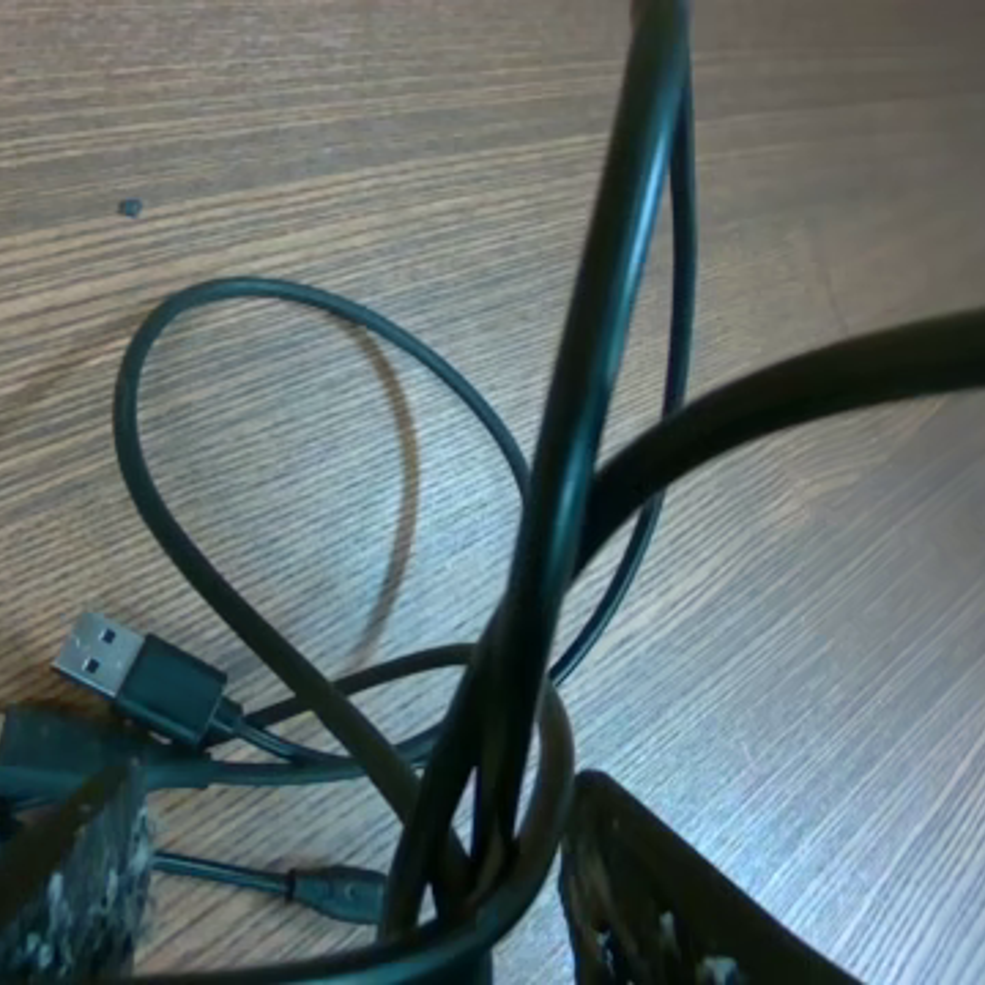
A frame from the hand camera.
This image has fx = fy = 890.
Can you estimate how wide the connector @ (157, 682) actually is? -> Maybe 15 millimeters.
Along whichever side is longest, how long is the connector @ (157, 682)? -> My estimate is 35 millimeters.
